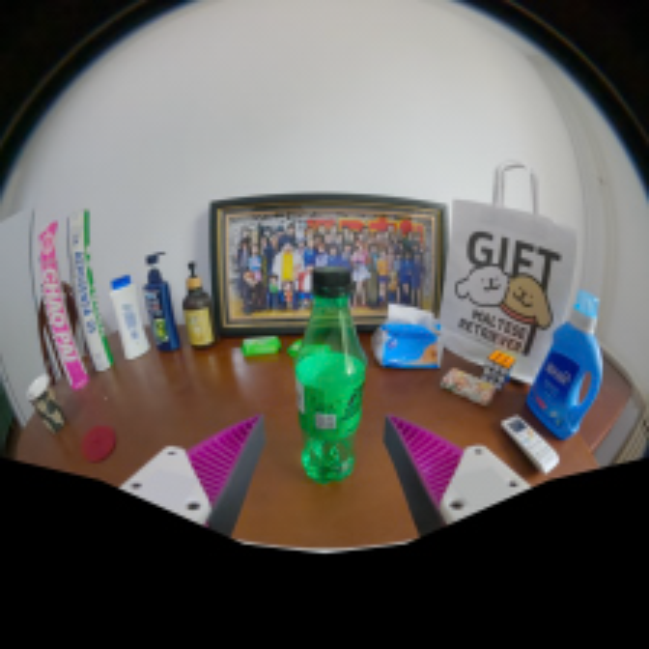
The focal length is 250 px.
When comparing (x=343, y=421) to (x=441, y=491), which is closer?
(x=441, y=491)

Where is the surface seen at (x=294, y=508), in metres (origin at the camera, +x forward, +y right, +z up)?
(0.229, -0.035, -0.209)

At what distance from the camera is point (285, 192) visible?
23.49 inches

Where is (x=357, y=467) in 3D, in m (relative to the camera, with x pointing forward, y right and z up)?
(0.285, 0.042, -0.185)

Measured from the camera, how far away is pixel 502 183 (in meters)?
0.361

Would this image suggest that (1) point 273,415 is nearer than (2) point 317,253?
Yes

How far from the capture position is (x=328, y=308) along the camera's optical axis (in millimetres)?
191

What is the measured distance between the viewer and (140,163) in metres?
0.495

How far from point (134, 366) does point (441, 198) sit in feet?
3.103

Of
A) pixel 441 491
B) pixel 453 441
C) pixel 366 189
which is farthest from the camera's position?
pixel 366 189

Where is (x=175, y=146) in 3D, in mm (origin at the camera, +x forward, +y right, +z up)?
(498, -441, 522)

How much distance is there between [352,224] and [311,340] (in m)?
0.474

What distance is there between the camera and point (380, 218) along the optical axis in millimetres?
596

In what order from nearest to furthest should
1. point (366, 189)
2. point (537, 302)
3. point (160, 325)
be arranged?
1. point (537, 302)
2. point (160, 325)
3. point (366, 189)

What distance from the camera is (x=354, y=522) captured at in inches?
8.27

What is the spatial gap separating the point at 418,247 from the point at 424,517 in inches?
25.61

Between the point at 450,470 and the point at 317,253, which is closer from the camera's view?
the point at 450,470

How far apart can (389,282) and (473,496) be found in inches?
23.97

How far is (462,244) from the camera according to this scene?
47.9cm

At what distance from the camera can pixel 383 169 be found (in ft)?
1.932

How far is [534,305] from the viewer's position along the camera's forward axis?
369 mm

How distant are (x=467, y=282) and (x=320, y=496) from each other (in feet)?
1.629

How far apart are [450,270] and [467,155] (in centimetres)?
45.4
